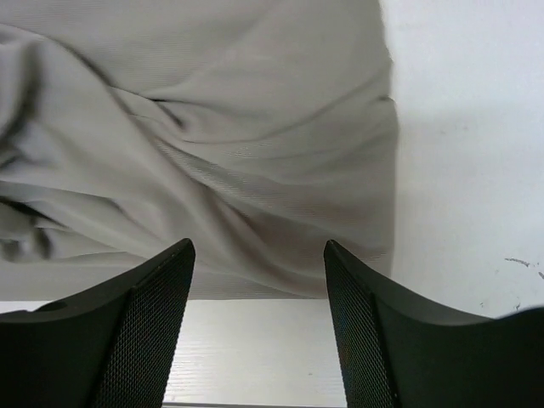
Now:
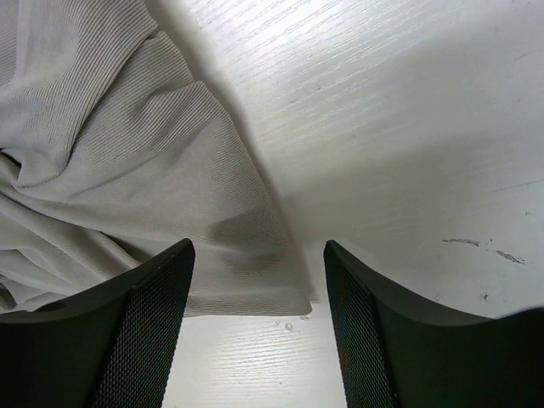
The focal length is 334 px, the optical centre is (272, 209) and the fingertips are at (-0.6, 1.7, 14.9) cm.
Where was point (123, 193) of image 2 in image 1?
[283, 171]
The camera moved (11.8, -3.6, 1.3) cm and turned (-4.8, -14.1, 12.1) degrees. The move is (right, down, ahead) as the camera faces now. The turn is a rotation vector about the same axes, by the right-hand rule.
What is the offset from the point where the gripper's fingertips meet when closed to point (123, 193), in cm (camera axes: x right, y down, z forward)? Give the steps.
Match in image 1: (283, 171)
Lens distortion: small
Corrected for the turn = (283, 171) rotated by (4.8, 14.1, -12.1) degrees = (356, 130)
Disparity in x = 356 − 123 = 233 px
Pixels from centre = 356 − 272 = 84 px
Depth = (focal length × move right − pixels from centre × move ahead) ÷ disparity = (334 × 11.8 − 84 × 1.3) ÷ 233 = (3941.2 − 109.2) ÷ 233 = 3832 ÷ 233 = 16.4 cm
Right of the camera = (x − centre x) × depth ÷ focal length = (123 − 272) × 16.4 ÷ 334 = -7.3 cm
Down from the camera = (y − centre y) × depth ÷ focal length = (193 − 209) × 16.4 ÷ 334 = -0.8 cm
Offset = (right, down, depth) − fingertips = (-7.3, -0.8, 16.4) − (-0.6, 1.7, 14.9) = (-6.7, -2.5, 1.5) cm
Would the fingertips close on that exact spot? no
